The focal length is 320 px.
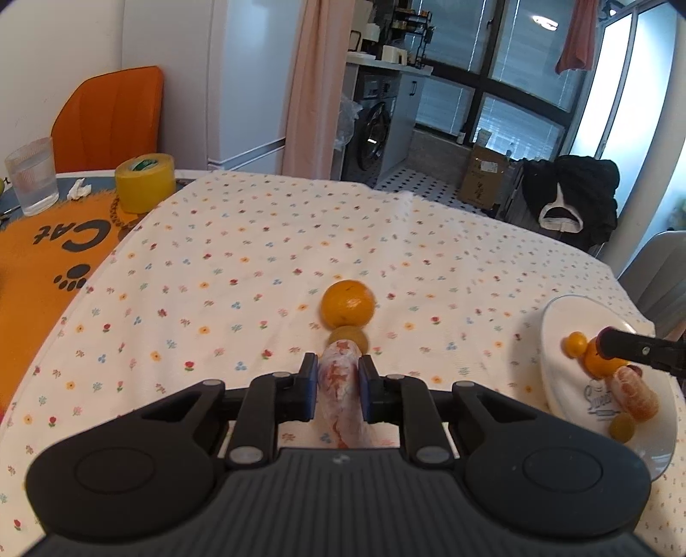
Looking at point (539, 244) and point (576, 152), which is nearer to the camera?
point (539, 244)

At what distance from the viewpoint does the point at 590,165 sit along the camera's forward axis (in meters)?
0.872

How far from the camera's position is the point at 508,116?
209.5 centimetres

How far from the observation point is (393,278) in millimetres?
297

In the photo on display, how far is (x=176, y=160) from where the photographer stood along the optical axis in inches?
32.52

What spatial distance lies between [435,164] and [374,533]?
2.828 m

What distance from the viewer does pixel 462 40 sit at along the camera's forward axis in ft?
6.190

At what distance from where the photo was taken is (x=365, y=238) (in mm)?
333

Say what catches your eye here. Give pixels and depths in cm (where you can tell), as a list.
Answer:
- orange cat mat (47, 253)
- water glass (31, 176)
- small brown fruit (352, 335)
- whole orange (348, 303): 22.3 cm
- orange chair (112, 116): 67.7 cm
- yellow tape roll (145, 182): 30.5 cm

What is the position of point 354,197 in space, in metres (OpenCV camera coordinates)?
(0.019, -0.117, 0.410)

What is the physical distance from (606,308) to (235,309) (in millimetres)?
373

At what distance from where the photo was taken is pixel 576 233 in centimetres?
92.4

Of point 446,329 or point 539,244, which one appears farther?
point 539,244

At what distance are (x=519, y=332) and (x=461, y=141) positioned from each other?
2553 millimetres

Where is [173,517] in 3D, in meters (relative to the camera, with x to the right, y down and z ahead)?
(-0.028, 0.039, 0.038)

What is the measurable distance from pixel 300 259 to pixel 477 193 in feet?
7.594

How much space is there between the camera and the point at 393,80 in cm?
157.7

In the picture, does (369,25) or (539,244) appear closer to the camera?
(539,244)
